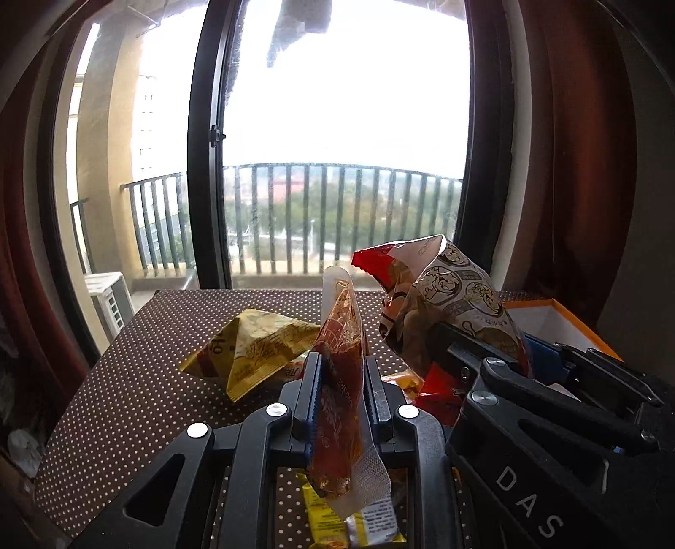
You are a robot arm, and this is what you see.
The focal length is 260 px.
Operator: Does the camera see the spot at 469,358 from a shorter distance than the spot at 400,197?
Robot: Yes.
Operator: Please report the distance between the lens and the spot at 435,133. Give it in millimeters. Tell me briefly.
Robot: Looking through the camera, the spot at 435,133 is about 594 mm away.
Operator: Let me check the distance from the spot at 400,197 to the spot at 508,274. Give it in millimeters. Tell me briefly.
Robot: The distance from the spot at 400,197 to the spot at 508,274 is 385 mm.
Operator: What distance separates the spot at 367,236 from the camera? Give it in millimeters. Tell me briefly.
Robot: The spot at 367,236 has a depth from the camera of 740 mm.
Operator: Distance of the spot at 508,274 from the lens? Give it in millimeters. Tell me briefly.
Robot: From the viewpoint of this photo, the spot at 508,274 is 637 mm away.
